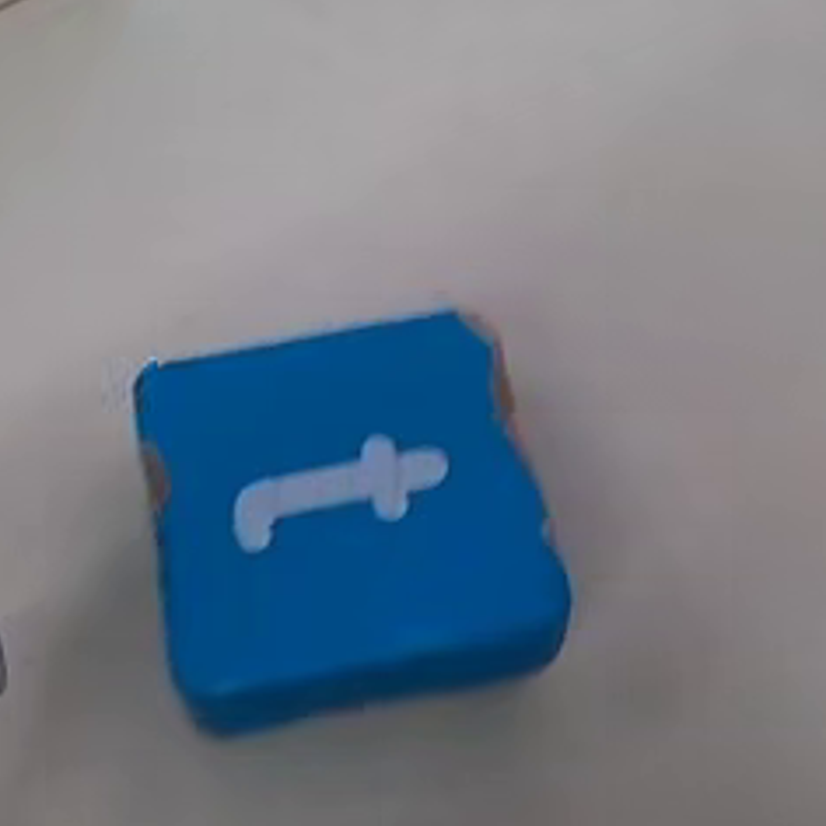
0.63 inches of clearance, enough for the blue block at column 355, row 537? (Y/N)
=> N
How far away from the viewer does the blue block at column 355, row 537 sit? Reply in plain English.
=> Judging by eye, the blue block at column 355, row 537 is 4.2 inches from the camera.
